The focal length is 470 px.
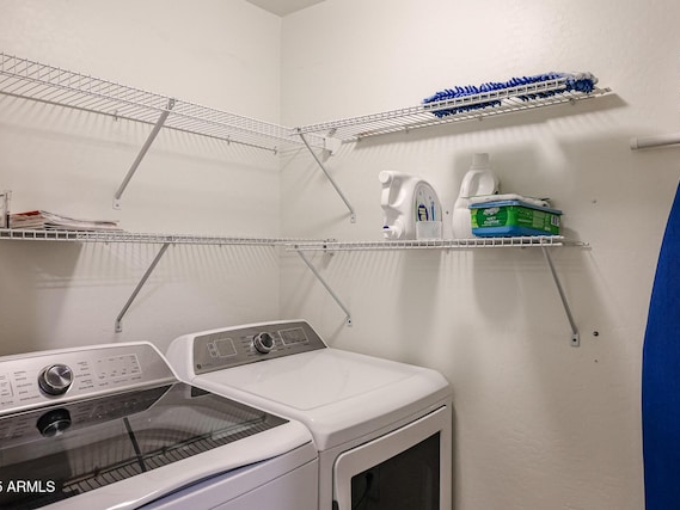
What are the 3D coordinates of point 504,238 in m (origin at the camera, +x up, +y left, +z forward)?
(0.05, -0.46, 1.30)

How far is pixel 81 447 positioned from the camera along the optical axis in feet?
3.49

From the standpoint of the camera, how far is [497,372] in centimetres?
164

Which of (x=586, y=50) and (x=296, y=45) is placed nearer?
(x=586, y=50)

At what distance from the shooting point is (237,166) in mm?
2172

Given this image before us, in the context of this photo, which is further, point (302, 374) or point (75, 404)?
point (302, 374)

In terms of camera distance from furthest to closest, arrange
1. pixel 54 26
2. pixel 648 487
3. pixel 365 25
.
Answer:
1. pixel 365 25
2. pixel 54 26
3. pixel 648 487

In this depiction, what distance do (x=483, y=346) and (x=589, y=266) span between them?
1.50ft

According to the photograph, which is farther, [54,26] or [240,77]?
[240,77]

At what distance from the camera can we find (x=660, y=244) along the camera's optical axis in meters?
1.34

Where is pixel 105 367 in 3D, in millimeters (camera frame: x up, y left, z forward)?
(-348, 725, 1472)

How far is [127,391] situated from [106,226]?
51cm

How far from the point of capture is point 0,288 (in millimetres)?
1470

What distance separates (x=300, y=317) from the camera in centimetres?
230

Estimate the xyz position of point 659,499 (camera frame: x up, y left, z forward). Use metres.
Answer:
(-0.66, -0.87, 1.25)

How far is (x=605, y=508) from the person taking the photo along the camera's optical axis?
1.42 metres

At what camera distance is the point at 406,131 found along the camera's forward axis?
75.2 inches

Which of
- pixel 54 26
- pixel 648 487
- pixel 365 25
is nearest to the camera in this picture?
pixel 648 487

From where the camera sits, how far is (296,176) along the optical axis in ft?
7.57

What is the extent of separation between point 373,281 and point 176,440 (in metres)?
1.10

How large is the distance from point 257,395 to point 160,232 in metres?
0.83

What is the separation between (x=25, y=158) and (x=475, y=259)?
5.07ft

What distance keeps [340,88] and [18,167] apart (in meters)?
1.28
